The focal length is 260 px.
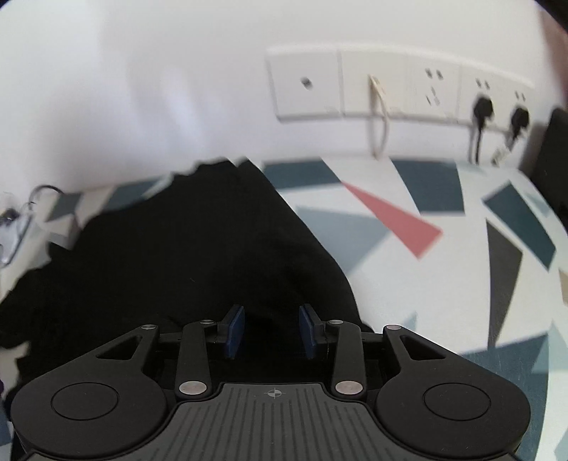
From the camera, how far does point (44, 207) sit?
40.2 cm

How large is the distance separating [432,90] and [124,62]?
397 millimetres

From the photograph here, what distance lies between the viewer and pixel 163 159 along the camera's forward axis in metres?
0.36

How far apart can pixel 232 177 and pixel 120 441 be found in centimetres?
31.4

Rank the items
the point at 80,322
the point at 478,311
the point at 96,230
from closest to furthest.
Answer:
the point at 478,311 < the point at 80,322 < the point at 96,230

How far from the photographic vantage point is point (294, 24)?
22.1 centimetres

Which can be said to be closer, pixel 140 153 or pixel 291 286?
pixel 291 286

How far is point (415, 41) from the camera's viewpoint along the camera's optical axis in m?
0.21

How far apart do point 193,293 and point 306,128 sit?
0.25m

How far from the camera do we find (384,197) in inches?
11.02

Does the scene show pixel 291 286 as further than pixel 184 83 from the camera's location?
No

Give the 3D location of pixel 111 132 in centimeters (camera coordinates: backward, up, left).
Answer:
(-31.5, 17.3, 23.0)

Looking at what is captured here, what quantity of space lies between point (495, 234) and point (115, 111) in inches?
19.66

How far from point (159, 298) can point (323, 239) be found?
15.7cm

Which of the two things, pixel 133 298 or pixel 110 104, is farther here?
pixel 110 104

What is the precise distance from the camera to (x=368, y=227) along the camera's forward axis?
25.3 cm

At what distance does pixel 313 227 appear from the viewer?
10.39 inches

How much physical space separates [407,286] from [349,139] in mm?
217

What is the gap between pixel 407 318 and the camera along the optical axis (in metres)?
0.18

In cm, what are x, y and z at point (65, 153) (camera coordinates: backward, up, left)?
(-32.9, 16.3, 33.9)

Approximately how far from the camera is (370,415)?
48 mm

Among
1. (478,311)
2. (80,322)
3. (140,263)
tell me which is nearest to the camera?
(478,311)

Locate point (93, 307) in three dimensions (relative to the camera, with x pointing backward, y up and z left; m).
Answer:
(-0.217, -0.054, 0.171)
